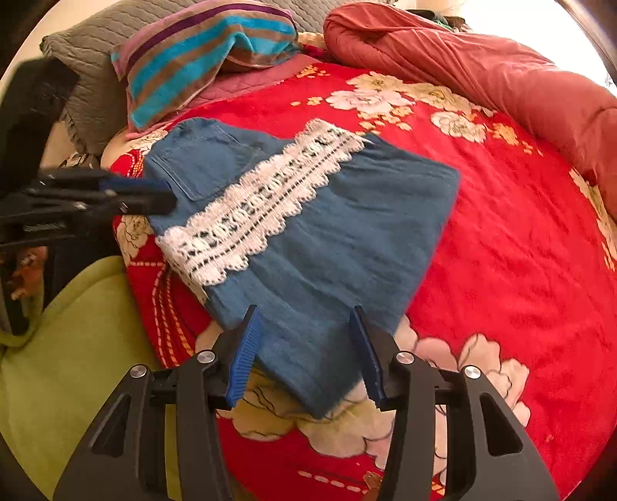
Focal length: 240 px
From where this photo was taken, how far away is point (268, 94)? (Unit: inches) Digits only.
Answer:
17.3
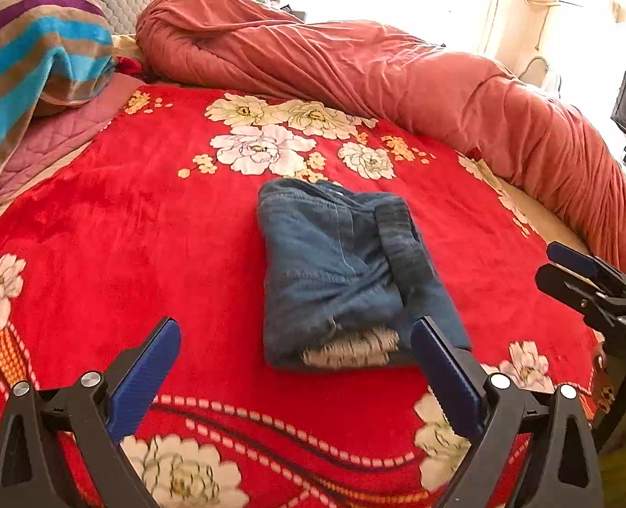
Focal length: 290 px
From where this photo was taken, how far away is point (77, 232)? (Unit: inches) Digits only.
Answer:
9.0
